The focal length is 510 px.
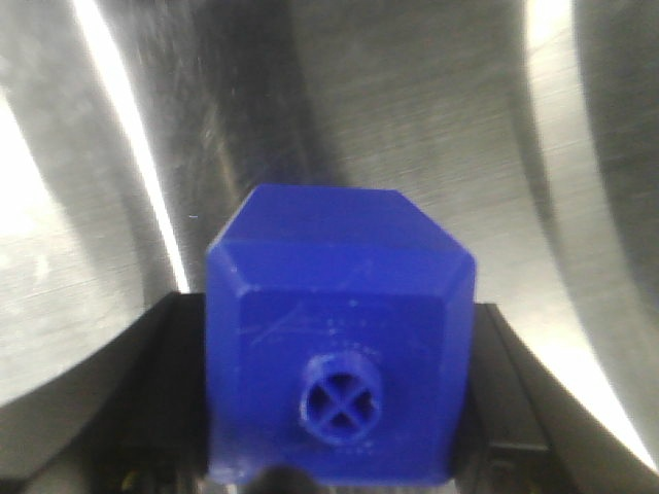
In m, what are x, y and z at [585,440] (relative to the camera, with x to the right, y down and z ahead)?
(0.037, 0.030, 0.070)

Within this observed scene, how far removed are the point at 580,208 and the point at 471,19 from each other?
0.102 m

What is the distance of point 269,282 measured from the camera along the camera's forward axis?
77mm

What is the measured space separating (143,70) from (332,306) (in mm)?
177

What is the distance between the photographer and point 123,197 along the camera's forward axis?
0.220 meters

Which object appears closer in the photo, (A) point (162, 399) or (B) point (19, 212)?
(A) point (162, 399)

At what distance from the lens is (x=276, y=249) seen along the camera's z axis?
0.084m

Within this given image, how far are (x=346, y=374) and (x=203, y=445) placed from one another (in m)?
0.027

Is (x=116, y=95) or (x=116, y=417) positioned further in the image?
(x=116, y=95)

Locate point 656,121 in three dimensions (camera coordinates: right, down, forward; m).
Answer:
(0.162, -0.049, 0.245)

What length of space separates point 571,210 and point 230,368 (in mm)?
212

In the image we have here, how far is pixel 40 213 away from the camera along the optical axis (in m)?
0.217

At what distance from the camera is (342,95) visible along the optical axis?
226 mm

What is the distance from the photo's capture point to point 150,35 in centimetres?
21.6

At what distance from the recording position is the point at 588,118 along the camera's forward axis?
24.0 centimetres

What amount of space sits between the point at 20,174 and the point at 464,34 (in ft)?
0.660

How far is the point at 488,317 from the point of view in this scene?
103mm

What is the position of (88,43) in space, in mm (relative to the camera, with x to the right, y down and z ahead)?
(-96, -76, 215)

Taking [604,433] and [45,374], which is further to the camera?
[45,374]

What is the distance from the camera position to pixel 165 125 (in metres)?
0.220

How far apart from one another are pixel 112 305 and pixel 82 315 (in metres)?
0.013
